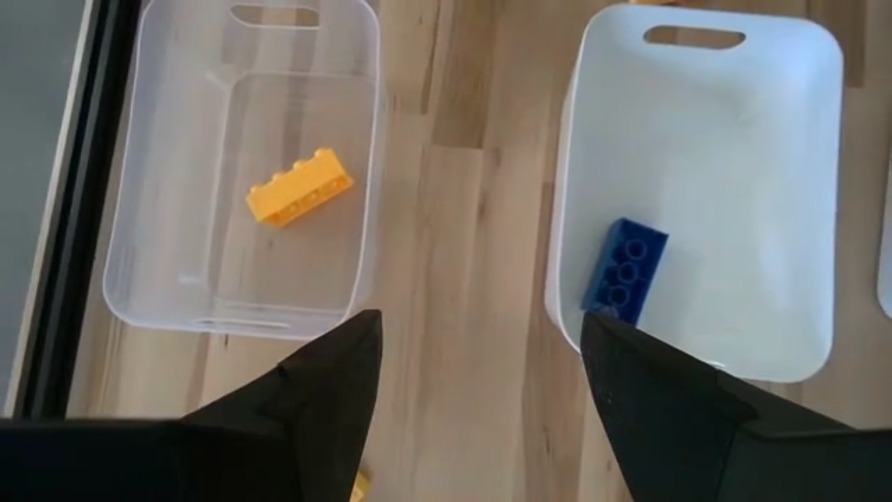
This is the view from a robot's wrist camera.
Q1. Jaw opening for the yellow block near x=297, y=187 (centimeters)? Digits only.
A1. 3.2

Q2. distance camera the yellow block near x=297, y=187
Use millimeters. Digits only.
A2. 294

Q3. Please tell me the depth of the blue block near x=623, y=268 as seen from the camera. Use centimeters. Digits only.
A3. 29.4

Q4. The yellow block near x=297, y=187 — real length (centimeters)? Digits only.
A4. 6.6

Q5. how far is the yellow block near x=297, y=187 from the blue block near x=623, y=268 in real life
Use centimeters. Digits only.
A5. 21.9

